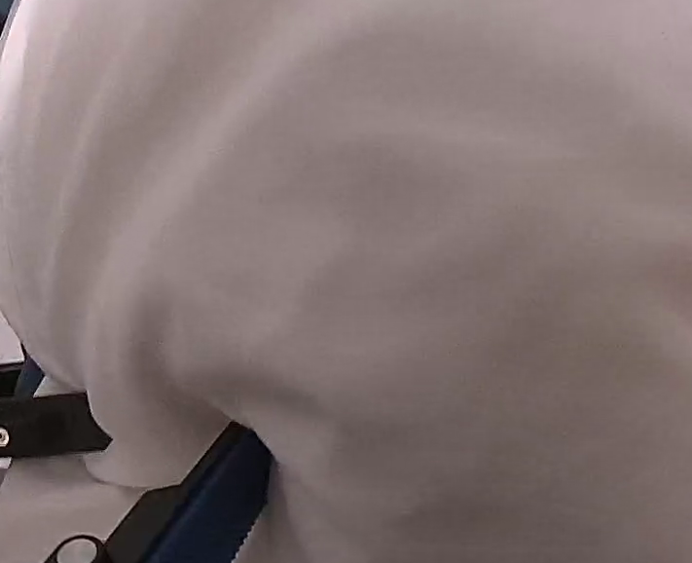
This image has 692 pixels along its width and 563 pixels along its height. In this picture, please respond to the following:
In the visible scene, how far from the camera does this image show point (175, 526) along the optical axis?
9.0 centimetres

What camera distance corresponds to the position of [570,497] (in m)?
0.081

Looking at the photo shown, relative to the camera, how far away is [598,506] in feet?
0.263

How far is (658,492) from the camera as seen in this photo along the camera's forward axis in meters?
0.077

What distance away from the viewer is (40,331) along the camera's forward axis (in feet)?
0.480

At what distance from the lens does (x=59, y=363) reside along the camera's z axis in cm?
14.6

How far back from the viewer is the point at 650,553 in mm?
78

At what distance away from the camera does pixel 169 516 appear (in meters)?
0.091
